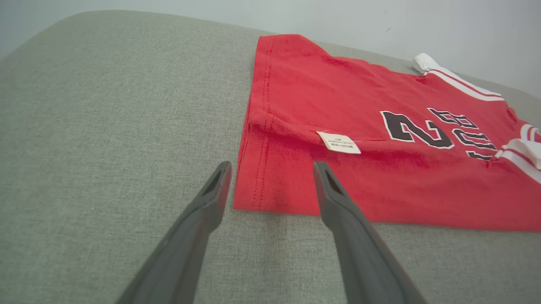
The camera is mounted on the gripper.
Query: Depth estimate for the garment at (x=338, y=97), please. Report lengths in cm. Leave out the unit.
Result: 22.0
Query: What is the depth value of the point at (x=357, y=242)? Report lengths in cm. Leave out the unit.
Result: 6.2
Query: Depth to the point at (x=305, y=291), please. Report lengths in cm. Leave out the unit.
Result: 12.4
Query: Report the depth value at the point at (x=239, y=191). Report lengths in cm. Leave out the unit.
Result: 14.2
Query: Need the closer of the point at (x=405, y=72) and the point at (x=430, y=47) to the camera.
Result: point at (x=405, y=72)
Query: Can you tell how far the point at (x=394, y=241) is from the camera? Report lengths in cm. Leave out the unit.
Result: 14.7
Query: What distance is the point at (x=260, y=74) from the camera at? Report lengths in cm. Leave out the unit.
Result: 21.5
Query: Give the 3D distance separating the point at (x=260, y=74) and the point at (x=405, y=72). Report lengths in cm. Leave out the unit.
Result: 24.5
